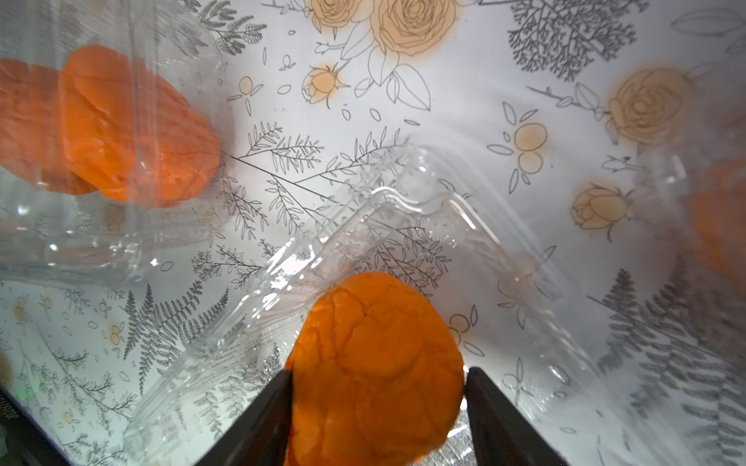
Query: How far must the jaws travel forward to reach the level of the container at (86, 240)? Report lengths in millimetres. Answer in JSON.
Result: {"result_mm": 106}
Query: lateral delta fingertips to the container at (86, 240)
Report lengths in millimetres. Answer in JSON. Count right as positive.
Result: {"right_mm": -215}
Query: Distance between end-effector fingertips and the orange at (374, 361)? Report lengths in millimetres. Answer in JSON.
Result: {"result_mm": 18}
